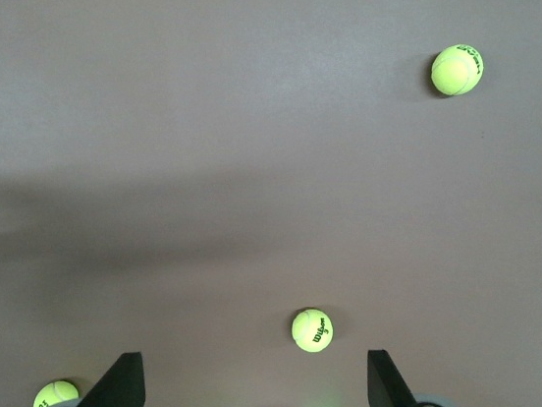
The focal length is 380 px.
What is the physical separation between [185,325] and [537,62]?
2.283ft

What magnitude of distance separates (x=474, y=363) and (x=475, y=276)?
17.3 centimetres

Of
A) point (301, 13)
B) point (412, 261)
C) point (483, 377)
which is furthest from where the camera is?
point (483, 377)

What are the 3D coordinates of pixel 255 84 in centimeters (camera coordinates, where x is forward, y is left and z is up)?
(56.5, 2.2, 17.5)

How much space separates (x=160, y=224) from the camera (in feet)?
2.01

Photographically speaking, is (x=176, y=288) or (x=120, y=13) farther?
(x=176, y=288)

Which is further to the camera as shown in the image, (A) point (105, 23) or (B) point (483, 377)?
(B) point (483, 377)

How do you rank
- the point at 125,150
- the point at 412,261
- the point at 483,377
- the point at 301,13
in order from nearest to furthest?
the point at 301,13
the point at 125,150
the point at 412,261
the point at 483,377

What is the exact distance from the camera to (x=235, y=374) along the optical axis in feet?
2.22

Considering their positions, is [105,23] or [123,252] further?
[123,252]

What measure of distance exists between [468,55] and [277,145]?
11.30 inches

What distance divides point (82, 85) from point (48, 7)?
10.8 centimetres

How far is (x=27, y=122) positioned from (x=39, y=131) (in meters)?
0.02

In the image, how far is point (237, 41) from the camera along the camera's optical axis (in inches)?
21.76

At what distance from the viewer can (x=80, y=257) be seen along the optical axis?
62.6 centimetres

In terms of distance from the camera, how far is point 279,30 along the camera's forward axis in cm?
54.9

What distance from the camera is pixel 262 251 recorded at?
624mm

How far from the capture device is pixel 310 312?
2.047 feet

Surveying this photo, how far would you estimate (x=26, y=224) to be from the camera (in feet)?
2.01

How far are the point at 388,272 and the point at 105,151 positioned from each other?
0.49 m

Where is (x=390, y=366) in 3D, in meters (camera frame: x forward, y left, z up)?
(0.130, -0.042, -0.057)

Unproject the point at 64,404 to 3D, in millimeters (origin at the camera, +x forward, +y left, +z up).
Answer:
(629, 347, -337)

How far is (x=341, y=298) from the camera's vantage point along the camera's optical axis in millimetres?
642
